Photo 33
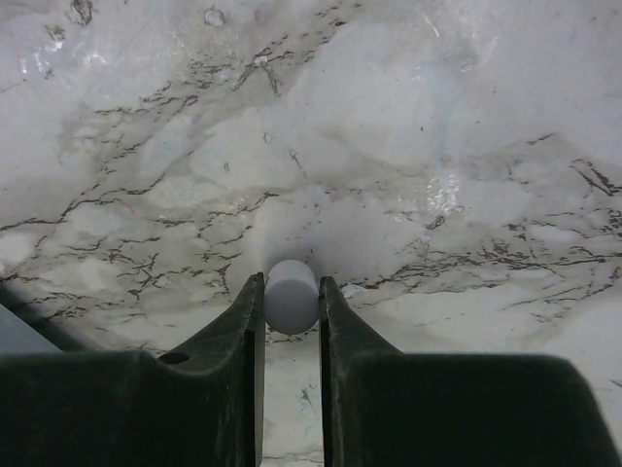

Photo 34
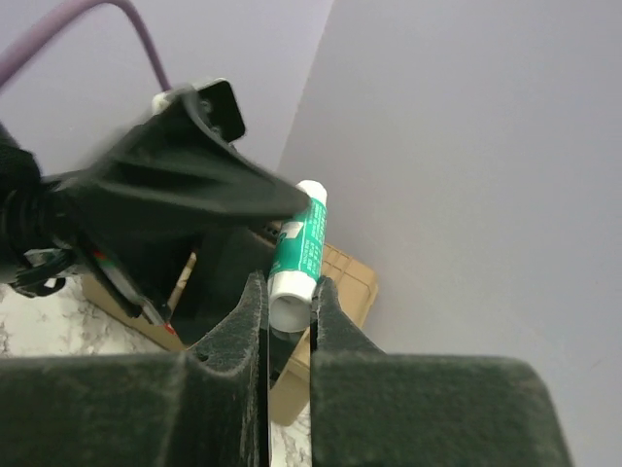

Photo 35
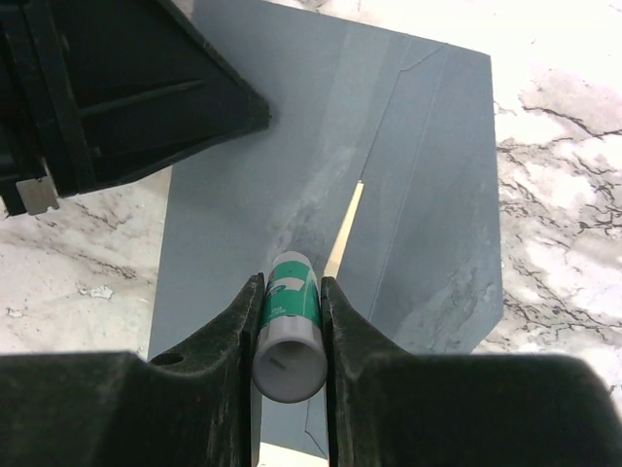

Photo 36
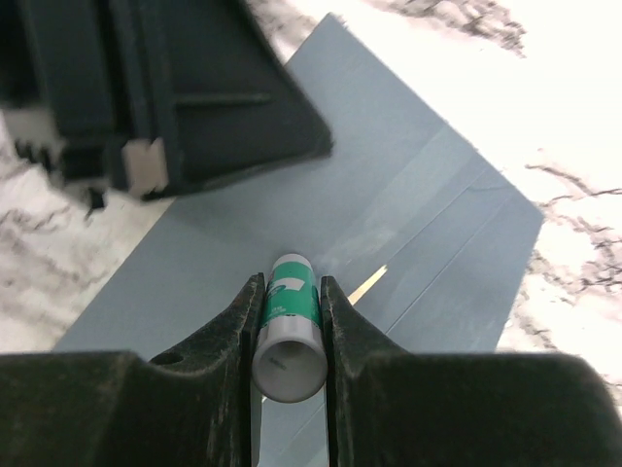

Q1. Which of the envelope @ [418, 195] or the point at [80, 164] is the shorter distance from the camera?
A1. the point at [80, 164]

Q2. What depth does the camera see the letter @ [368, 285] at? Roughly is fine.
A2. 7in

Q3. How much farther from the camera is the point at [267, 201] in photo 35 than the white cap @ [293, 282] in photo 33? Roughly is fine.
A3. 2in

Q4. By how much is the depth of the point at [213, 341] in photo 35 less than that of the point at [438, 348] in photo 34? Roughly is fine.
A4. 21in

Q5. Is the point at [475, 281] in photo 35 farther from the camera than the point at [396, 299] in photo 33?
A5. yep

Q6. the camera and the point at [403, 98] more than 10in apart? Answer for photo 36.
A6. nope

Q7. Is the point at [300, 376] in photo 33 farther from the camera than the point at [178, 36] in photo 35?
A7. yep

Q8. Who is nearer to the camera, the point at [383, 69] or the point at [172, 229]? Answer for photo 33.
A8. the point at [383, 69]

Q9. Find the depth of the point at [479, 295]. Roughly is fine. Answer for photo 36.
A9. 7in

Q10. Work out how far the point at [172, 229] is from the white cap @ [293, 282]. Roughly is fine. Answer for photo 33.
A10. 2in

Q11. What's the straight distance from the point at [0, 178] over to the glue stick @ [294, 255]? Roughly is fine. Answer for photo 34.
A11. 6in

